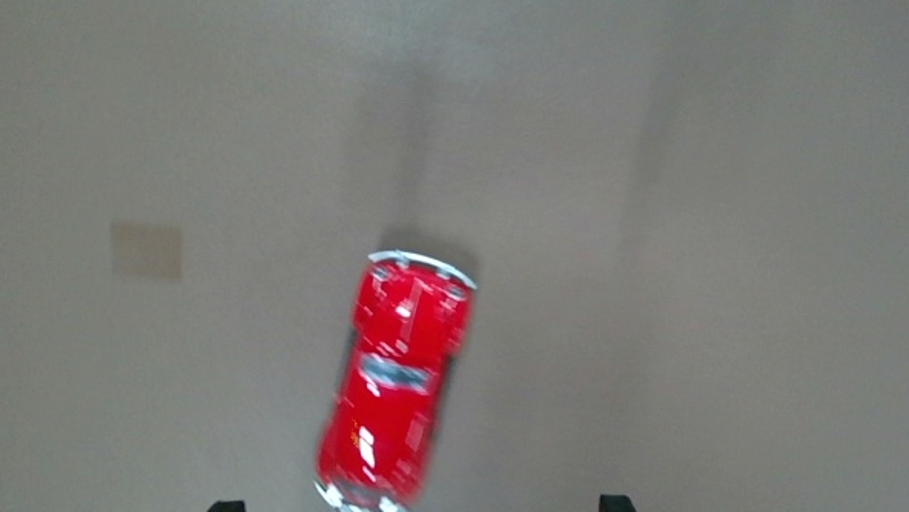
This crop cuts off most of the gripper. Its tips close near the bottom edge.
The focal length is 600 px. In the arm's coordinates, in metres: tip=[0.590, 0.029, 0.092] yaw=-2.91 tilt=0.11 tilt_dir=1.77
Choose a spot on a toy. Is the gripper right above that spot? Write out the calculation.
Toy: pixel (395, 388)
Going straight down, the gripper lands at: (438, 401)
Gap right in the image ≈ -0.015 m
Gap up in the image ≈ 0.010 m
Image right, in the arm's axes = (cos(yaw), sin(yaw)) = (cos(-2.91), sin(-2.91)) = (-0.973, -0.230)
Image up, in the arm's axes = (-sin(yaw), cos(yaw)) = (0.230, -0.973)
Move = gap right × image right + gap up × image up = -0.015 × (-0.973, -0.230) + 0.010 × (0.230, -0.973) = (0.017, -0.006) m
New position = tip + move = (0.590, 0.029) + (0.017, -0.006) = (0.607, 0.023) m
Length of the move = √(0.017² + (-0.006)²) = 0.018 m
Lined up (within 0.02 m)? 0.018 < 0.02, so yes
